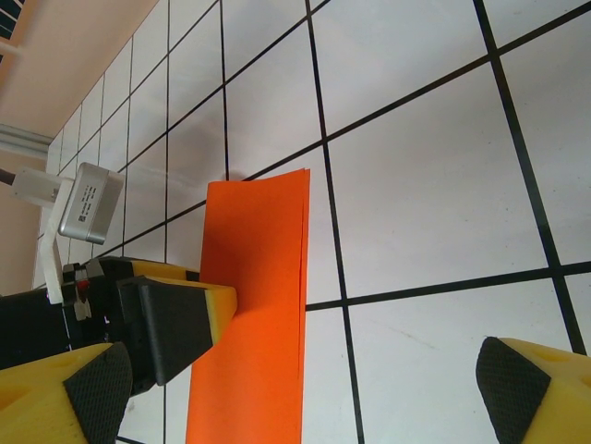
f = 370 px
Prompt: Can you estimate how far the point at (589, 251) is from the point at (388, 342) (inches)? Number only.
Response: 3.6

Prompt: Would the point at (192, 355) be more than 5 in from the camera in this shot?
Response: Yes.

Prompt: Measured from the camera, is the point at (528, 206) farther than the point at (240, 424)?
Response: No.

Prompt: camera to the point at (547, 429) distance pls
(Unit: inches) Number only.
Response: 2.7

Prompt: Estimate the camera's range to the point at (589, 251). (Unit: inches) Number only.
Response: 5.2

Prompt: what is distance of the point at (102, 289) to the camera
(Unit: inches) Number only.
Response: 8.1

